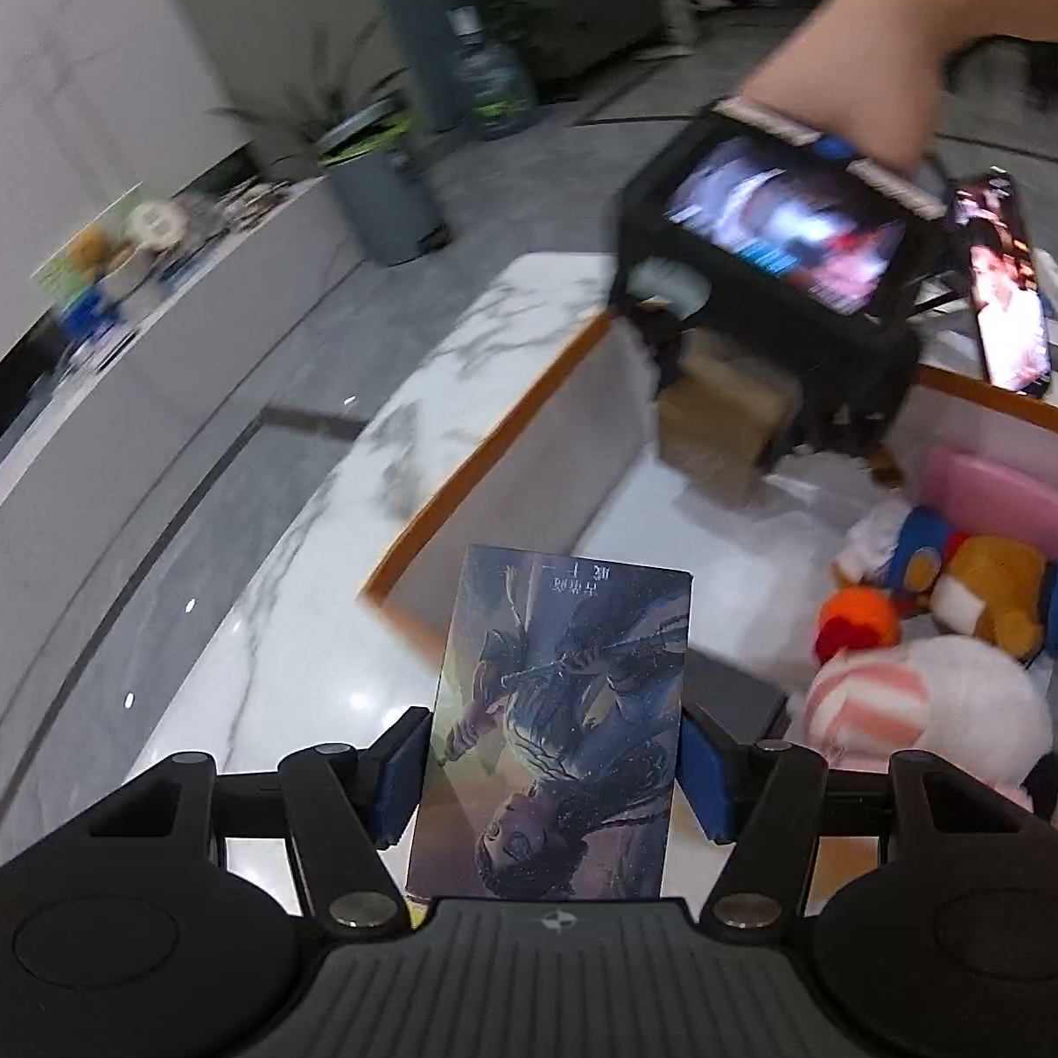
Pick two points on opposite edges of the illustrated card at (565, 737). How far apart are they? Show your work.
Actual size ~ 4.9 cm
Opposite edges: (433, 720), (676, 752)
Apparent size = sqrt((676 - 433)**2 + (752 - 720)**2) = 245 px
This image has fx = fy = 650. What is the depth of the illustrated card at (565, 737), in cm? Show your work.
Depth = focal length * actual size / apparent size = 650 * 4.9 / 245 = 13.0 cm
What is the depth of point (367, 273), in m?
1.648
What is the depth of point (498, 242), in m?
1.532
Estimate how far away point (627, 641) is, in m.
0.130
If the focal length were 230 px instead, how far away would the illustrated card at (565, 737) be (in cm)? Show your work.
Depth = focal length * actual size / apparent size = 230 * 4.9 / 245 = 4.6 cm
